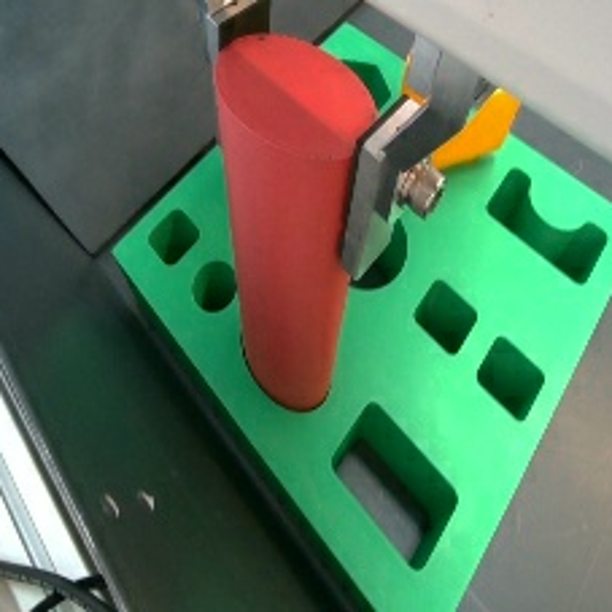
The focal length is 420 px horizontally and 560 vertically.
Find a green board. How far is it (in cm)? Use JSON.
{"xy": [462, 349], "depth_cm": 23.1}
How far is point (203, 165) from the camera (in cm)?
28.5
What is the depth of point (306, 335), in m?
0.173
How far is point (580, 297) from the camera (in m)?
0.240
